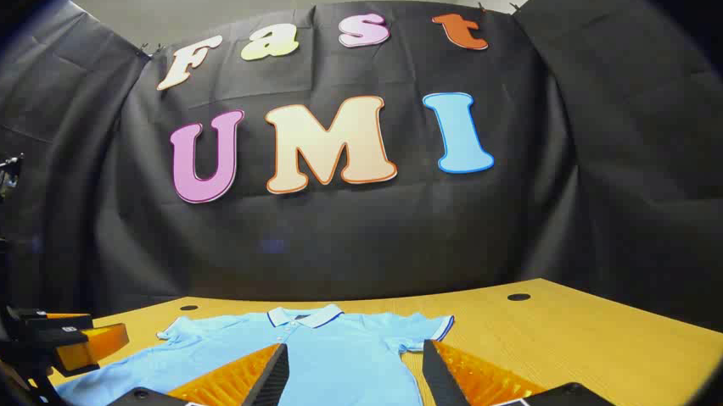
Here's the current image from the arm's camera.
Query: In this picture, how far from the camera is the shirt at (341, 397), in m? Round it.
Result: Close to 0.23 m.
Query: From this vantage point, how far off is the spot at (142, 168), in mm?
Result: 730 mm.
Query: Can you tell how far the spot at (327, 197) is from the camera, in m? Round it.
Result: Looks like 0.72 m.
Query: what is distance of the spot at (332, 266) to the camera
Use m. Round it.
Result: The spot at (332, 266) sits about 0.70 m away.
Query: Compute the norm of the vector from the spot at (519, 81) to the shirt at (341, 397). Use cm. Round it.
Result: About 106 cm, straight-line.
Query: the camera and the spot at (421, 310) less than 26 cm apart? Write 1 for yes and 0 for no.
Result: 0
